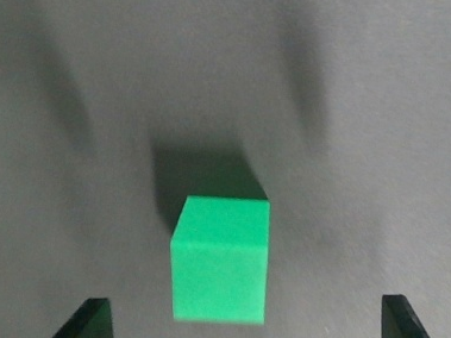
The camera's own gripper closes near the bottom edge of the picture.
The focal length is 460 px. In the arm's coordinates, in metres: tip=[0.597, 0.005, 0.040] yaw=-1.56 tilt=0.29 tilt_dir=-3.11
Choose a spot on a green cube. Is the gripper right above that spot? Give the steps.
Green cube: pixel (219, 260)
Spot straight below the gripper: (249, 309)
Error right in the image ~ -0.010 m
Error up in the image ~ 0.022 m
Image right, in the arm's axes = (cos(yaw), sin(yaw)) = (cos(-1.56), sin(-1.56)) = (0.011, -1.000)
Image up, in the arm's axes = (-sin(yaw), cos(yaw)) = (1.000, 0.011)
Move = error right * image right + error up * image up = -0.010 * (0.011, -1.000) + 0.022 * (1.000, 0.011) = (0.022, 0.010) m
New position = tip + move = (0.597, 0.005) + (0.022, 0.010) = (0.619, 0.015) m
Length of the move = sqrt(0.022**2 + 0.010**2) = 0.024 m
Lined up (within 0.02 m)? 0.024 >= 0.02, so no
